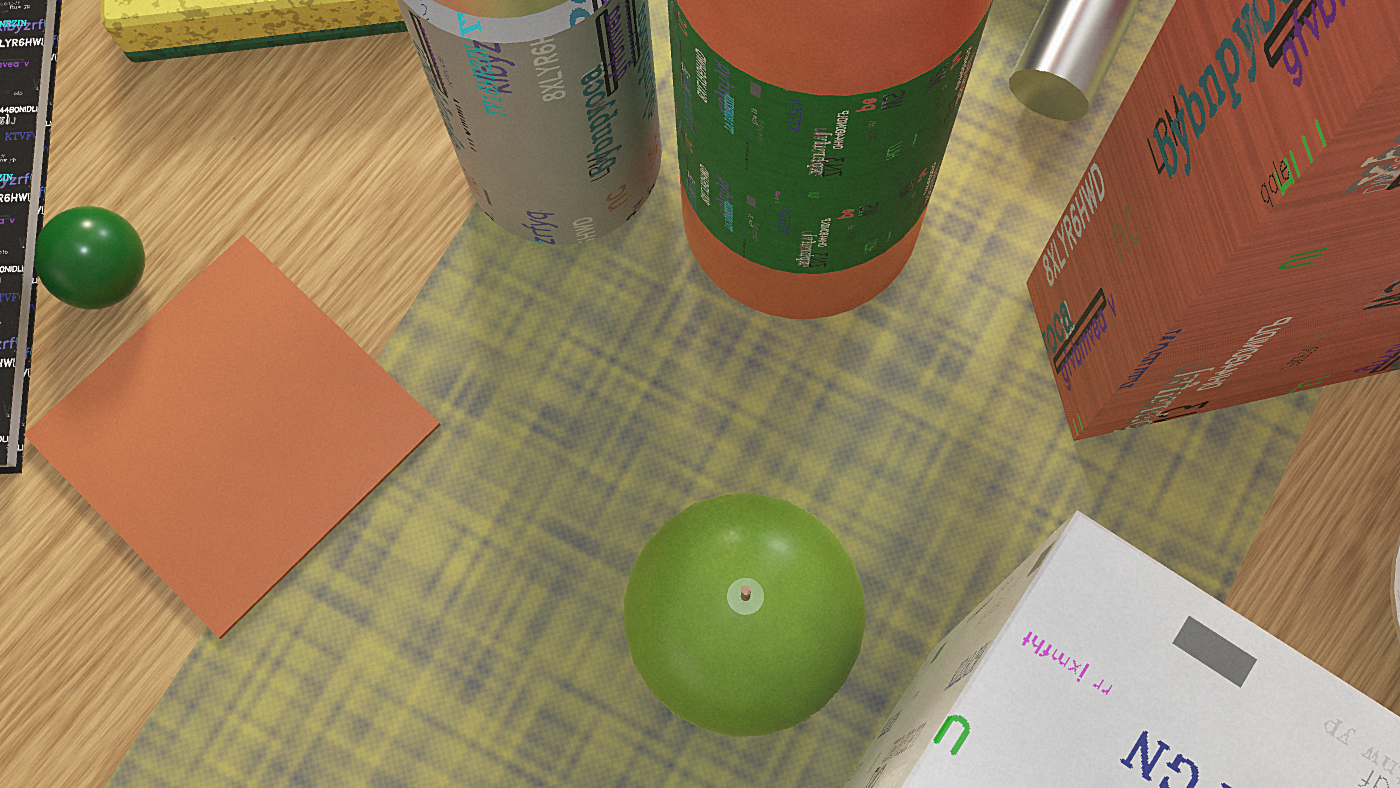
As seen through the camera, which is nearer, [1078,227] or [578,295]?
[1078,227]

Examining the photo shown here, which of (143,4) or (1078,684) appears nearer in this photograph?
(1078,684)

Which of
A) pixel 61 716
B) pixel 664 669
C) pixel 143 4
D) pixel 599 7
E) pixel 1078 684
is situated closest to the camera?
pixel 1078 684

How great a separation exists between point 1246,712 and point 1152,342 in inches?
5.68

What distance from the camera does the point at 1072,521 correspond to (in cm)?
26.6

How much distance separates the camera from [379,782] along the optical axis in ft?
1.467

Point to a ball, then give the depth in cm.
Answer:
(89, 257), 46.4 cm

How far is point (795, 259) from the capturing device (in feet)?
1.429

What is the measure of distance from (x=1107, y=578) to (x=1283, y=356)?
0.190m

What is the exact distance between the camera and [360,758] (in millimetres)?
449

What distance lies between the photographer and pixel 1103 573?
26.3 cm

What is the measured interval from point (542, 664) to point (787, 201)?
0.156 metres

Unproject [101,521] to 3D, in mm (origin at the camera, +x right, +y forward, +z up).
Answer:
(-181, 472, -39)

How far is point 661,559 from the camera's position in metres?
0.412

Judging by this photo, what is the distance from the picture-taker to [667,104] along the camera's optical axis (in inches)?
19.90

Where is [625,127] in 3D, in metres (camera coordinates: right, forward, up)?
(-0.021, 0.431, 0.074)

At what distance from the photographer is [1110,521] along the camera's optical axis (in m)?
0.465

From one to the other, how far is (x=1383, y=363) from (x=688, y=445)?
0.682ft
